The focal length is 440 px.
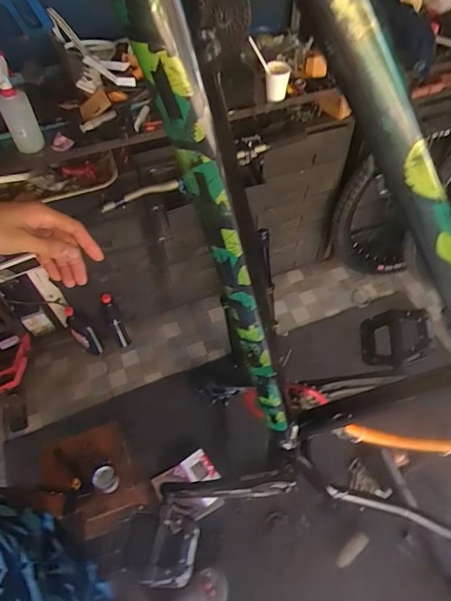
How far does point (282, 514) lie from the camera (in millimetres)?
1484

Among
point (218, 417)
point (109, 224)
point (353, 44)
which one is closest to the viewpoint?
point (353, 44)

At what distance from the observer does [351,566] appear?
1392 millimetres

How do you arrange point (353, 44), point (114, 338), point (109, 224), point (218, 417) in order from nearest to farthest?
point (353, 44)
point (109, 224)
point (218, 417)
point (114, 338)

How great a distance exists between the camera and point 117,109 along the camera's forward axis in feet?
3.898

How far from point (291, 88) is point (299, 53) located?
14.4 centimetres

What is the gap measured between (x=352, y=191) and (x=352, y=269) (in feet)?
1.560

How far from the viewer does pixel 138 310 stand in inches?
71.88

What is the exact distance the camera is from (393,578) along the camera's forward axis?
134.8 cm

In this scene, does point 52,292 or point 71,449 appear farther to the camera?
point 52,292

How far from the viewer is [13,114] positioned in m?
1.042

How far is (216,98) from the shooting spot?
3.840 feet

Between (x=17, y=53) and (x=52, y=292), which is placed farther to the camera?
(x=52, y=292)

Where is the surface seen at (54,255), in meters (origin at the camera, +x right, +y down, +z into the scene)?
(-0.200, -0.053, 0.511)

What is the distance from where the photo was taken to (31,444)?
63.21 inches

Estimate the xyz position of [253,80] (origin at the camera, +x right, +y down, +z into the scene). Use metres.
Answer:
(0.082, -0.640, 1.259)

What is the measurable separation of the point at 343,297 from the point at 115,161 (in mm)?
1214

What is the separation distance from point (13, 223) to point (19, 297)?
1.214m

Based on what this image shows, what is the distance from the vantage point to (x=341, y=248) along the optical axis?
1.968m

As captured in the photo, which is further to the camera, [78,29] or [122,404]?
[122,404]

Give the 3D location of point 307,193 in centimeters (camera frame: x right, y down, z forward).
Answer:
(31.7, -41.6, 168.4)

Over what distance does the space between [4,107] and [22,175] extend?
16.8 centimetres

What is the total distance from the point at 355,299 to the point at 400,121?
1.803 meters
